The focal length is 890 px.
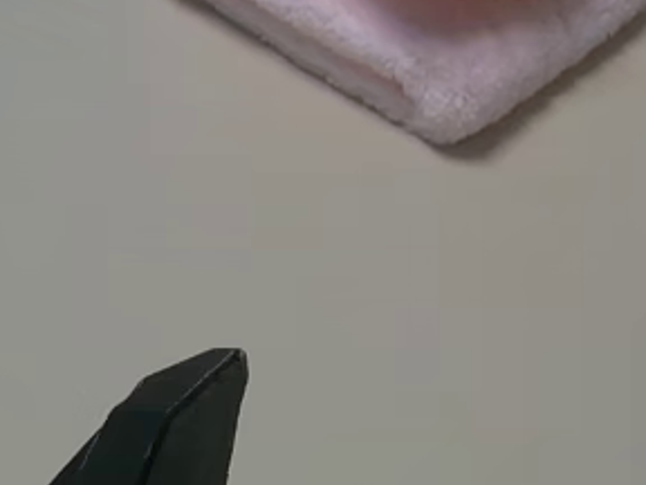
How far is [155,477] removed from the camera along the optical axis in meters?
0.09

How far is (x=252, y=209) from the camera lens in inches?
8.81

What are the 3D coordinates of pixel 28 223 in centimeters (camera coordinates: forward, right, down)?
(22.0, -7.1, -0.4)

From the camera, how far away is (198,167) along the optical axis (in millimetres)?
235

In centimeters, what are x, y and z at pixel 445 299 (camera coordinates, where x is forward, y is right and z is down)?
(20.3, 2.8, 1.3)

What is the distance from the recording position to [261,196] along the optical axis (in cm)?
22.8

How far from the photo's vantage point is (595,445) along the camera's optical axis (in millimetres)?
178

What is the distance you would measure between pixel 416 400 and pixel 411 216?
54mm

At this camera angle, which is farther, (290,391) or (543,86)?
(543,86)

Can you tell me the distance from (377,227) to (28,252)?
0.08m

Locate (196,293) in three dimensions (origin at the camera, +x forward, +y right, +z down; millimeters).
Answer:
(206, -29, 12)

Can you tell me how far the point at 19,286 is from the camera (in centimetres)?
20.6

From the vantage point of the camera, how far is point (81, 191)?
0.23 m

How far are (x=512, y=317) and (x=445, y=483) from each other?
0.05 m

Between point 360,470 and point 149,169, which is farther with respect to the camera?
point 149,169

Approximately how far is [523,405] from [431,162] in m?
0.08

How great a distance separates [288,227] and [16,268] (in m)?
0.06

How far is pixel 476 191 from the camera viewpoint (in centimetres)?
22.8

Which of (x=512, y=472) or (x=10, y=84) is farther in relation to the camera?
(x=10, y=84)

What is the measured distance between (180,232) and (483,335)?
0.08m

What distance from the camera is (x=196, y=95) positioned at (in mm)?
255
